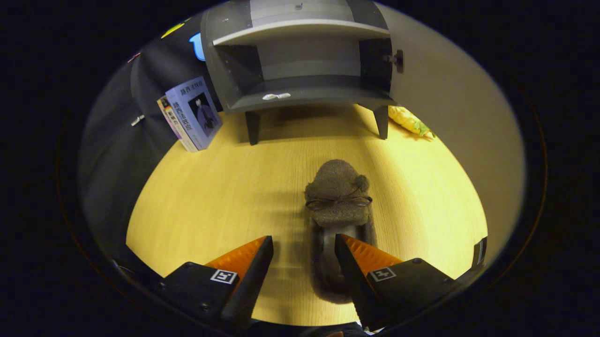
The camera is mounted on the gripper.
### the depth at the tabletop at (206, 196) (cm)?
11.9 cm.

### closest to cam between pixel (360, 69) and pixel (253, 125)?
Pixel (253, 125).

### How far away from the viewer does pixel (273, 84) sit (cm)?
14.7 cm.

